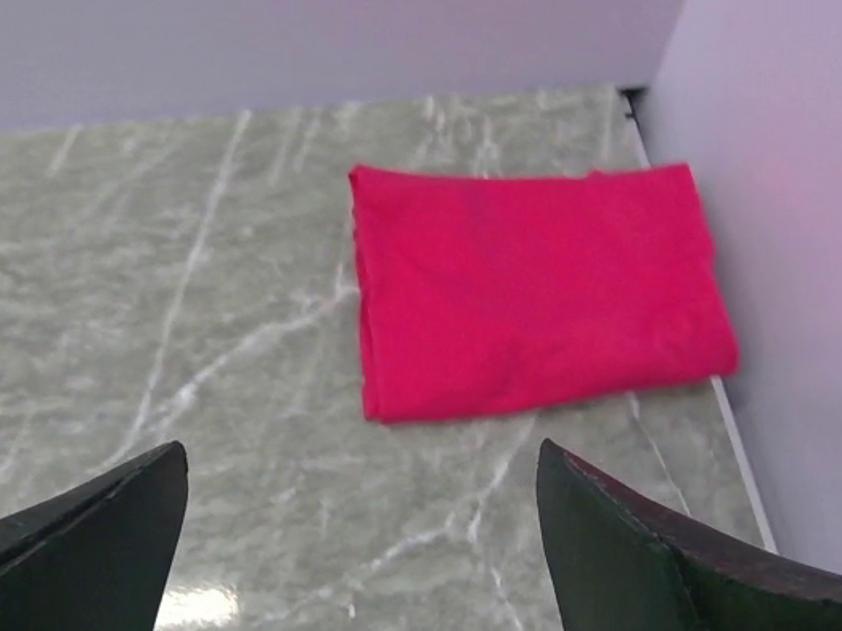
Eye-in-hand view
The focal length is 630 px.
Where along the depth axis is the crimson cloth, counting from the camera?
It's about 431 mm away.
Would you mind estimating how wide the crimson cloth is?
I'd put it at 234 mm.
